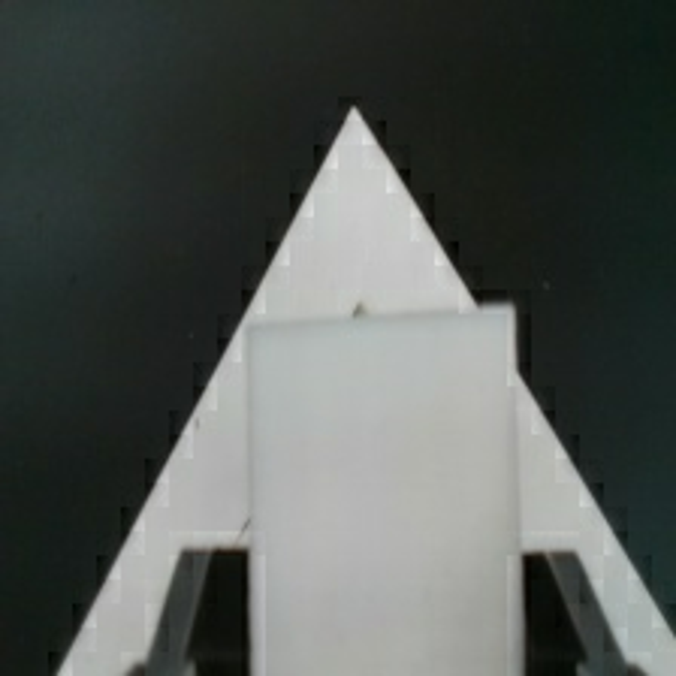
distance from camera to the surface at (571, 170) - 16 cm
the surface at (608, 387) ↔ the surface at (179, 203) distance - 14 cm
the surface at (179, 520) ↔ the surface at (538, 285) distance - 12 cm
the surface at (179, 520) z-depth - 12 cm
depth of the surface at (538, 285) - 16 cm
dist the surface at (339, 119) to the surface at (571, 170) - 8 cm
